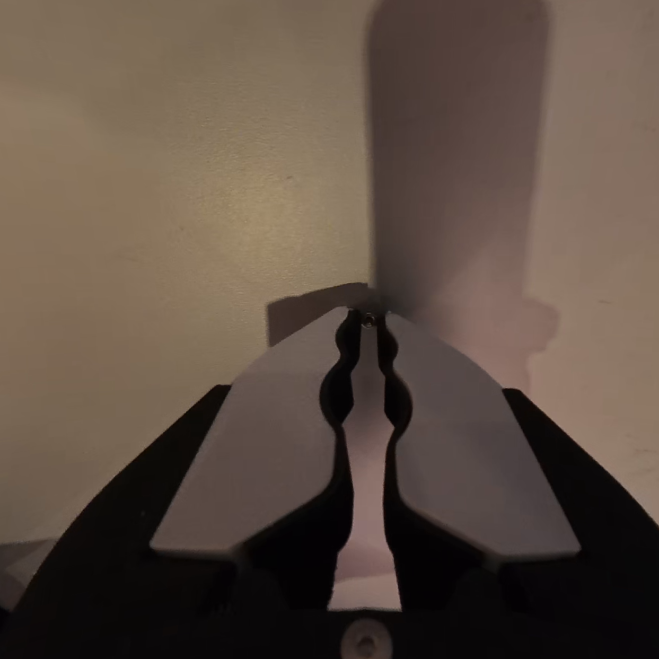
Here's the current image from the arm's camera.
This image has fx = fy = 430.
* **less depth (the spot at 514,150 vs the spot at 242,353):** the spot at 514,150
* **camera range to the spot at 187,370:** 15 cm
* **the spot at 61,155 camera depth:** 13 cm
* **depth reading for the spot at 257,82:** 12 cm
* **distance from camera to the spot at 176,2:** 12 cm
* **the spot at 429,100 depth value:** 12 cm
